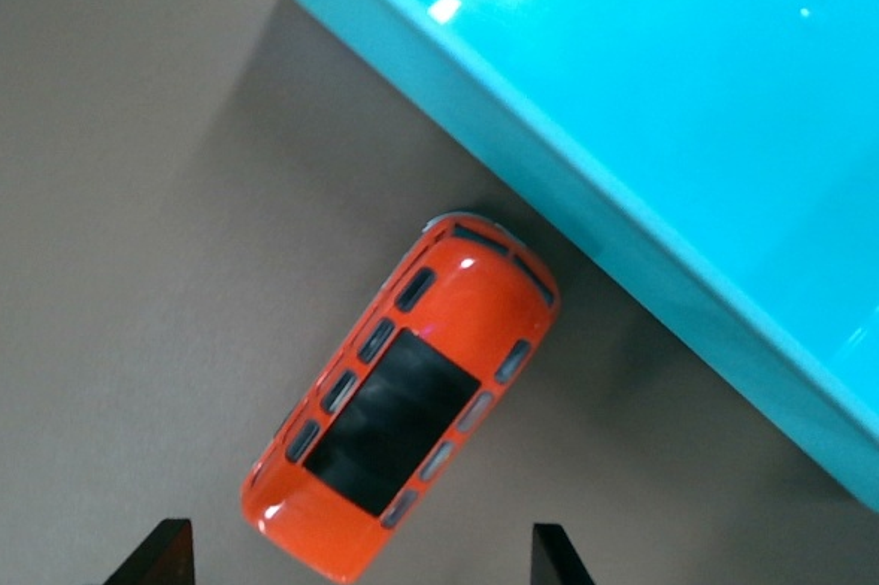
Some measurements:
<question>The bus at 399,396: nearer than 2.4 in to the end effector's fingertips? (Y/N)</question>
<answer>Y</answer>
